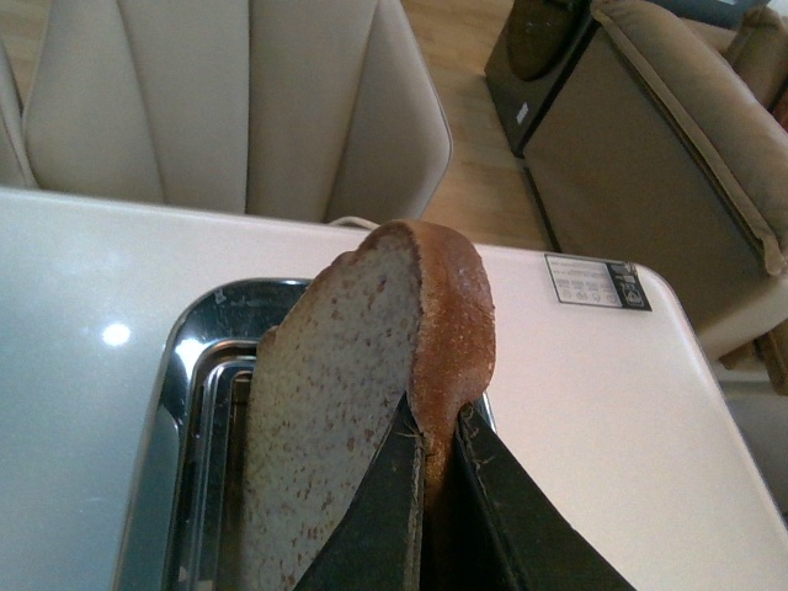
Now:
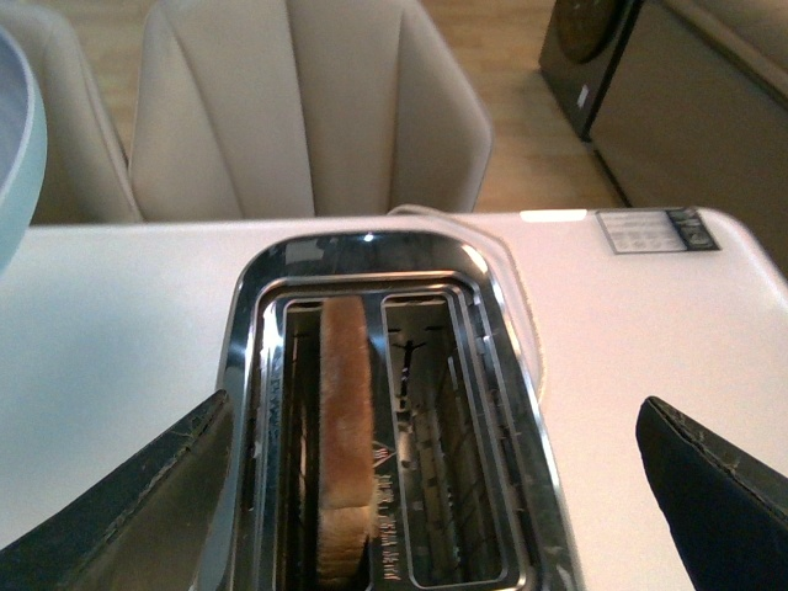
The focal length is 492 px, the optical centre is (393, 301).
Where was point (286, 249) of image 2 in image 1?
[237, 297]
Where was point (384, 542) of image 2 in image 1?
out of view
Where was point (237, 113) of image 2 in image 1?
[171, 76]
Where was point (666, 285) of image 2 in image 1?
[602, 341]
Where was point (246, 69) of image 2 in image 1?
[190, 27]
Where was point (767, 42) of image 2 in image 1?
[694, 105]
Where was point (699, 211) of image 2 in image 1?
[636, 268]
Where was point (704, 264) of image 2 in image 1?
[636, 324]
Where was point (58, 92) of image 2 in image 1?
out of view
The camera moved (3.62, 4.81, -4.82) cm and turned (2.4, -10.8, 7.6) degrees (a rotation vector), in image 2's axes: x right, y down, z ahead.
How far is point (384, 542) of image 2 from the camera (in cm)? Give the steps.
Match in image 1: out of view, so can't triangulate
Depth ≈ 19.1 cm
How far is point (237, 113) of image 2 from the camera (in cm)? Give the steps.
Match in image 1: (171, 76)
Lens distortion: small
Corrected for the turn = (171, 76) rotated by (-2.4, 10.8, -7.6) degrees = (254, 137)
Parallax in y = 137 - 113 = 24 px
Pixels from centre = 137 - 301 = -164 px
Depth = (focal length · move down - pixels from centre · move ahead) / parallax = (492 · 4.81 - (-164) · (-4.82)) / 24 = (2366.52 - 790.48) / 24 = 1576.04 / 24 = 65.7 cm
